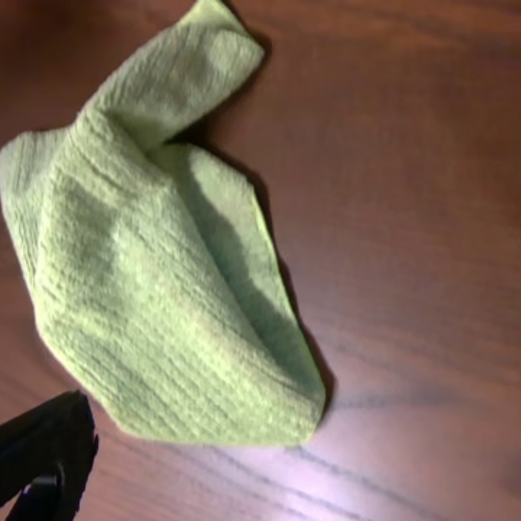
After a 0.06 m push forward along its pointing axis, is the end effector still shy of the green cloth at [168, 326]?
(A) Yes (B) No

(A)

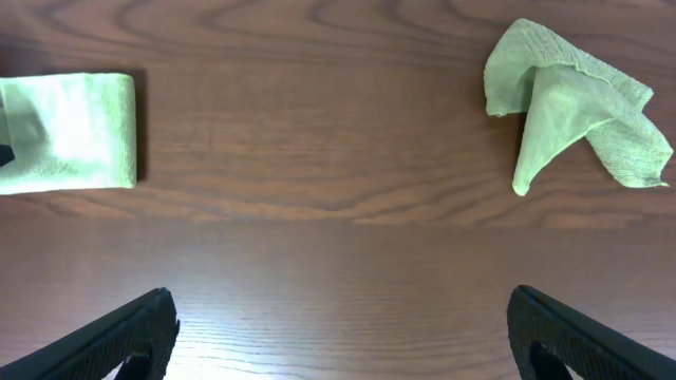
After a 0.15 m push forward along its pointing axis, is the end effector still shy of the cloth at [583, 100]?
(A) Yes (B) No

(A)

